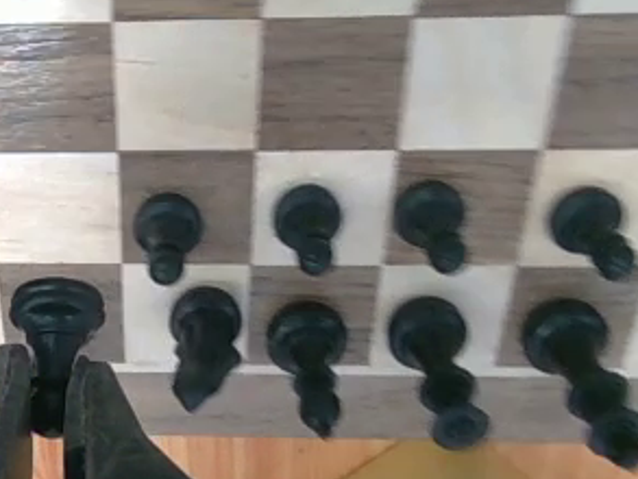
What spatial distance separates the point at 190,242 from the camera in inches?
8.44

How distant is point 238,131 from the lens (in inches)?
8.18

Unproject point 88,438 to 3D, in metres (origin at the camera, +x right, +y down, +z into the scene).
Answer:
(-0.026, 0.022, 0.101)

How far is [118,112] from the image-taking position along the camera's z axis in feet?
0.661

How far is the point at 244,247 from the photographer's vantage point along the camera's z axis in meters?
0.223

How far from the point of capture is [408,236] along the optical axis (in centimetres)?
22.0

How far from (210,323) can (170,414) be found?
0.040 m

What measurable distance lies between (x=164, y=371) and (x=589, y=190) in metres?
0.107

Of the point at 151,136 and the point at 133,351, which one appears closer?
the point at 151,136

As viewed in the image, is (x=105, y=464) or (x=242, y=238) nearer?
(x=105, y=464)

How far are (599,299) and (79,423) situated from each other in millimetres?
164

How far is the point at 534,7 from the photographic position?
203mm

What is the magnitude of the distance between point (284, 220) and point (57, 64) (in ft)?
0.201

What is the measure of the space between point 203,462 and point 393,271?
9.9 centimetres

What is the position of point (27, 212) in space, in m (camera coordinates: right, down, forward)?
(-0.068, -0.007, 0.211)

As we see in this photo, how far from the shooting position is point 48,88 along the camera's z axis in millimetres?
196

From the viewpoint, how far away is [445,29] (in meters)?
0.203

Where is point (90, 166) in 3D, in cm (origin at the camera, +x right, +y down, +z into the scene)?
(-5.1, -1.7, 20.7)

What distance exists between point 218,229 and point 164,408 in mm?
56

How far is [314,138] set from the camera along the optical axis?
8.31 inches

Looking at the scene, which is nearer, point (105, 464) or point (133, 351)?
point (105, 464)

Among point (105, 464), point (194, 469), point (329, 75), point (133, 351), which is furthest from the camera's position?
point (194, 469)

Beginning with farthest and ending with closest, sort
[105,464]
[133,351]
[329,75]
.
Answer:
1. [133,351]
2. [329,75]
3. [105,464]
